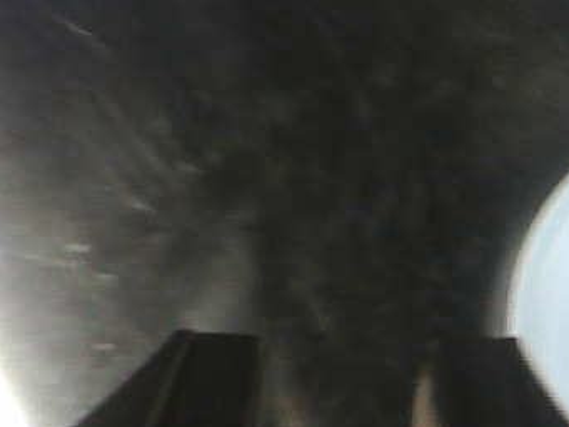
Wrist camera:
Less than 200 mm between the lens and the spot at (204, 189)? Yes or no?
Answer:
no
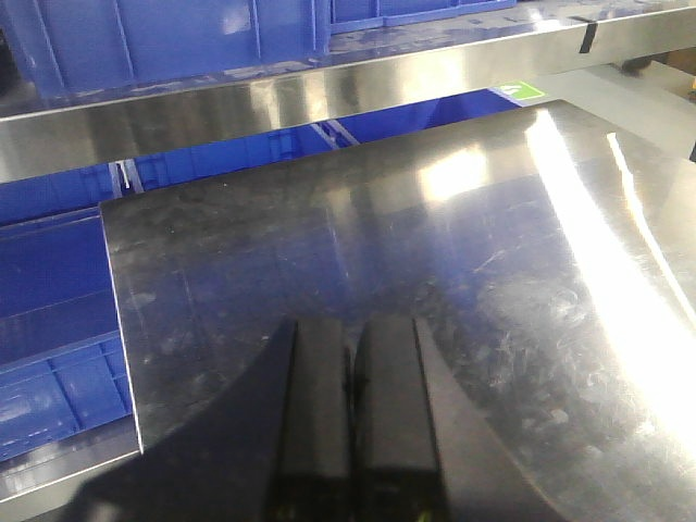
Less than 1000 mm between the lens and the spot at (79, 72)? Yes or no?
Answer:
yes
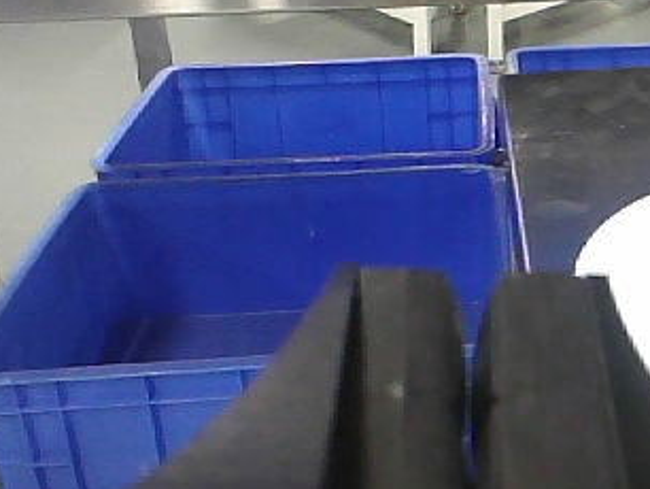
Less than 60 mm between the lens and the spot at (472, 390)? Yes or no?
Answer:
no
